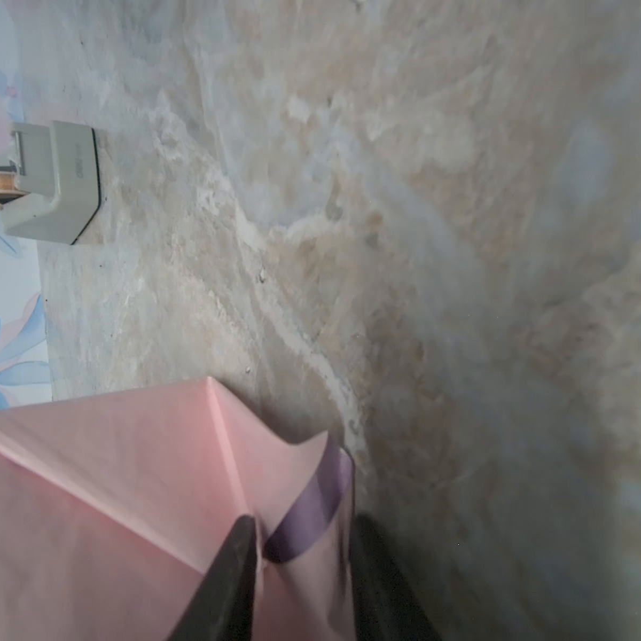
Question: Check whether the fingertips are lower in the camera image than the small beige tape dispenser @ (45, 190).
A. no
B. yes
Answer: B

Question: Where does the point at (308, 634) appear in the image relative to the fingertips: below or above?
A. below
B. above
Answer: A

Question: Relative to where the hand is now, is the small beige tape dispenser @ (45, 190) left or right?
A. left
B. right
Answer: A

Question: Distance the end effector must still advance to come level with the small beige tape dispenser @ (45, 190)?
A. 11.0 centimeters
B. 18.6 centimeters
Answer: B

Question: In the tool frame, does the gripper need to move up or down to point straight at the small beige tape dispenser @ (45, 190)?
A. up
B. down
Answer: A

